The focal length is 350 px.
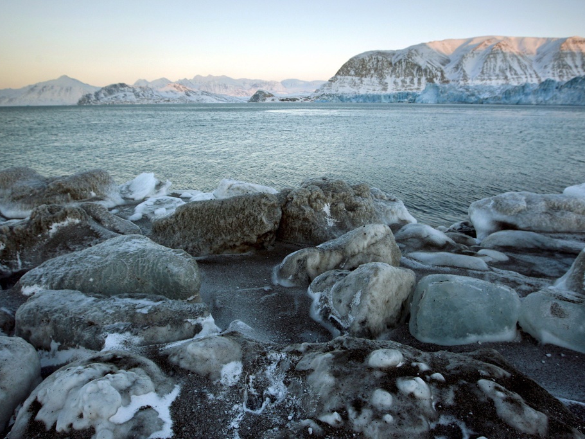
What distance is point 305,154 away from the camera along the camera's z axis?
65.1 feet

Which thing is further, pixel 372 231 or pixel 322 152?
pixel 322 152

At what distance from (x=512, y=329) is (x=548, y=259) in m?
3.90

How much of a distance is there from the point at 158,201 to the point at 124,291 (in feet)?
20.3

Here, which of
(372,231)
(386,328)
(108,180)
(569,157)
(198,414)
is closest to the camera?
(198,414)

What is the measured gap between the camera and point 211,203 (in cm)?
672

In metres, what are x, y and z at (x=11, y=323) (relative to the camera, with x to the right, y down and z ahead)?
(-2.82, 1.04, 3.60)

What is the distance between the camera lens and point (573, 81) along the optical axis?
229 feet

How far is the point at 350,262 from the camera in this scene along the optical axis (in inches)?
212

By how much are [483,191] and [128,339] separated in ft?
40.8

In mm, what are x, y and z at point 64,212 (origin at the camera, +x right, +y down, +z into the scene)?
(-4053, -126, 6363)

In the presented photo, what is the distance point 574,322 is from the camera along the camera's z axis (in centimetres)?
376

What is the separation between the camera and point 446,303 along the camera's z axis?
13.0ft

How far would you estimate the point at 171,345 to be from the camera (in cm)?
308

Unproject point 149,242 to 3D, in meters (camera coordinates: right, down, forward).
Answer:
(-2.02, 0.33, 5.06)

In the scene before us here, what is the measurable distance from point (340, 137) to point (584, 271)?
2475cm

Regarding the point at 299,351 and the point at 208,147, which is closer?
the point at 299,351

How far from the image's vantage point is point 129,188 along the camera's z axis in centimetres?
1164

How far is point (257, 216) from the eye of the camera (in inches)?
259

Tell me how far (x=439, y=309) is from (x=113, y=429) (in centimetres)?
327

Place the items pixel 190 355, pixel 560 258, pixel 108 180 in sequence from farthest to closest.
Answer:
pixel 108 180
pixel 560 258
pixel 190 355

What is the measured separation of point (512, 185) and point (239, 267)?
1163 centimetres

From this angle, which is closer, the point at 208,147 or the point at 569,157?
the point at 569,157
